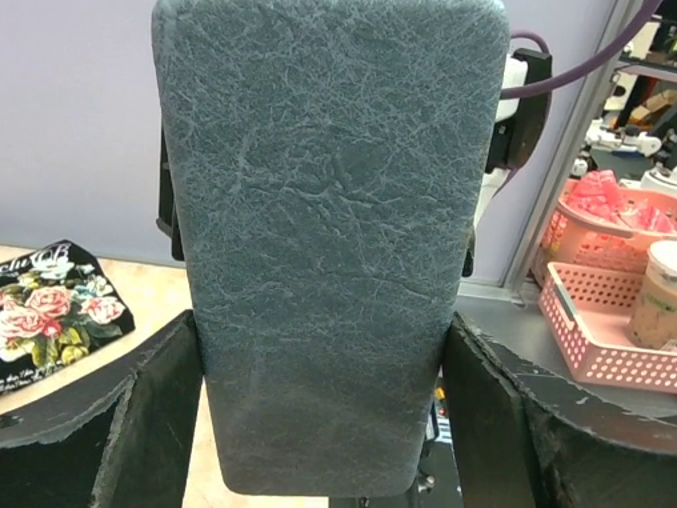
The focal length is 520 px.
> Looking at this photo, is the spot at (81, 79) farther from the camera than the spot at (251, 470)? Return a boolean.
True
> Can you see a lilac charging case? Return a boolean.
False
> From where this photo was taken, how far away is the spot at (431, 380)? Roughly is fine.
Somewhere near 9 centimeters.
